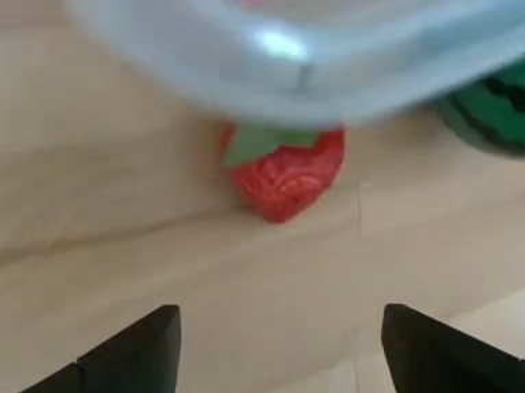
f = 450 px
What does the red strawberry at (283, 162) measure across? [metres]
roughly 0.03 metres

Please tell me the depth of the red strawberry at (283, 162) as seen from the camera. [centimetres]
roughly 11 centimetres

